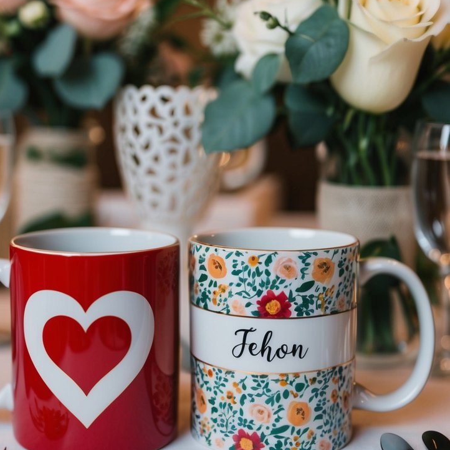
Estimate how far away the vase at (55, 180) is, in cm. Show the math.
Edges: (53, 128), (53, 228)
Actual size ≈ 13.1 cm
Size in pixels = 228 − 128 = 100 px
Focal length ≈ 750 px
Distance = focal length × actual size / size in pixels = 750 × 13.1 / 100 = 98.2 cm
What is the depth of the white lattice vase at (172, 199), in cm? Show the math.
Edges: (167, 86), (186, 344)
Actual size ≈ 26.9 cm
Size in pixels = √((186 − 167)² + (344 − 86)²) = 259 px
Distance = focal length × actual size / size in pixels = 750 × 26.9 / 259 = 77.9 cm
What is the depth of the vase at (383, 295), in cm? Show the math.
Edges: (360, 186), (376, 366)
Actual size ≈ 16.3 cm
Size in pixels = √((376 − 360)² + (366 − 186)²) = 181 px
Distance = focal length × actual size / size in pixels = 750 × 16.3 / 181 = 67.5 cm
